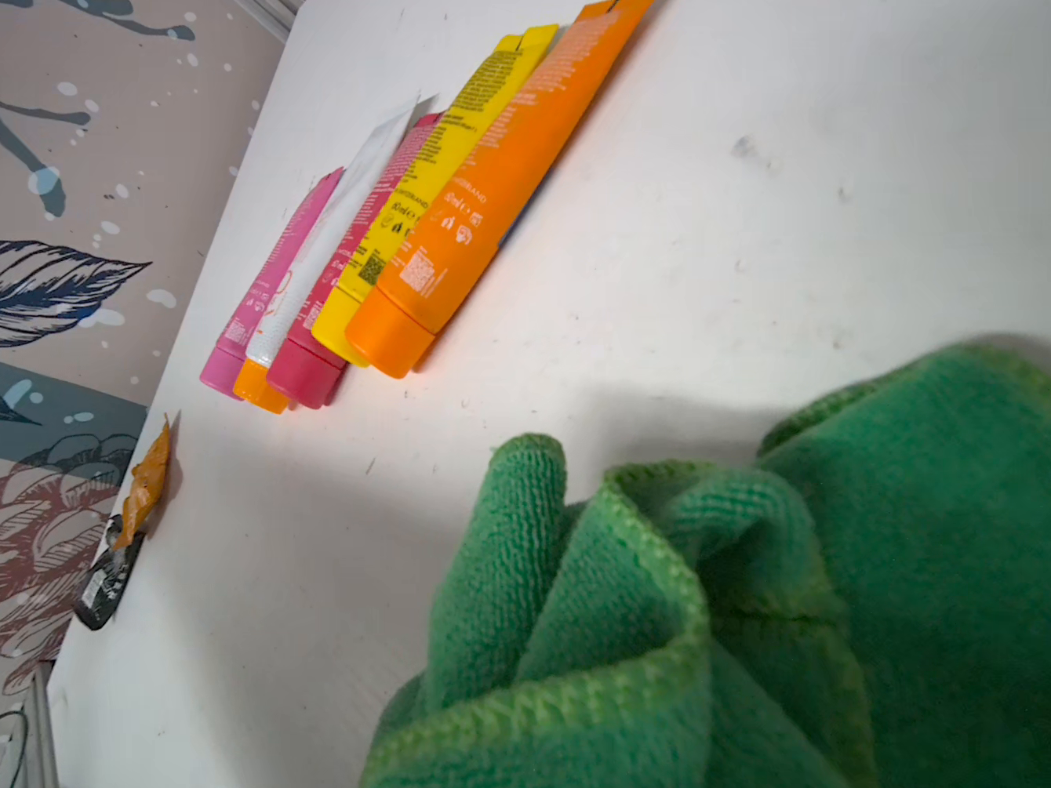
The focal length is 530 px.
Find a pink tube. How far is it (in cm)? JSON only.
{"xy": [221, 371], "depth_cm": 28.5}
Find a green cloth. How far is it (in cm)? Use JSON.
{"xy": [860, 678], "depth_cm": 6.3}
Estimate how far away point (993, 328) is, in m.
0.078
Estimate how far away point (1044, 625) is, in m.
0.060
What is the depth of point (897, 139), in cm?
9.2
